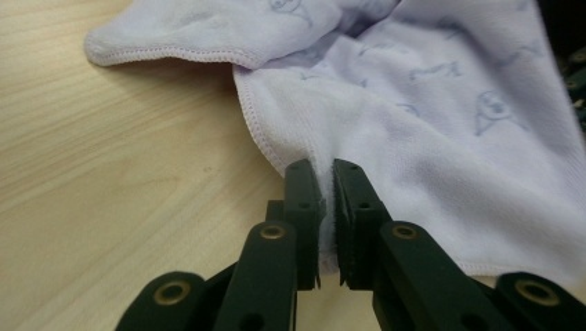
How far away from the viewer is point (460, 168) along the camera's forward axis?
144 millimetres

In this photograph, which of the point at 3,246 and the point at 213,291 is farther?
the point at 3,246

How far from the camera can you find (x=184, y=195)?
0.136 metres

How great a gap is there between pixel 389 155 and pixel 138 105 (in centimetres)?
13.3

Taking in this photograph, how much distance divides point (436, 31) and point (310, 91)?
0.401 feet

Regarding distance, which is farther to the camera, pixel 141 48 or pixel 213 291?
pixel 141 48

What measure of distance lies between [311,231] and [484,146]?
0.455ft

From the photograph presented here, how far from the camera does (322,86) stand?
0.517 feet

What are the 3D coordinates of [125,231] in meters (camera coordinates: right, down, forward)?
(-0.068, 0.026, 0.121)

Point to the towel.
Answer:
[427, 117]

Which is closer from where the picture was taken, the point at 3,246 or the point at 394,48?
the point at 3,246

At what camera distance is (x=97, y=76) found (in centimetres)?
15.8

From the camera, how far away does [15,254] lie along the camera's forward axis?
0.106m

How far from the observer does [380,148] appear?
6.11 inches

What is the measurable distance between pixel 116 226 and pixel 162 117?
6.1 cm

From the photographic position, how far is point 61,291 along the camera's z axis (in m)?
0.104

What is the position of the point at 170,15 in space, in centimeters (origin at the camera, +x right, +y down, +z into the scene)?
(-7.2, -8.8, 17.4)

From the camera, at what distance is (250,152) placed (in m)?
0.160
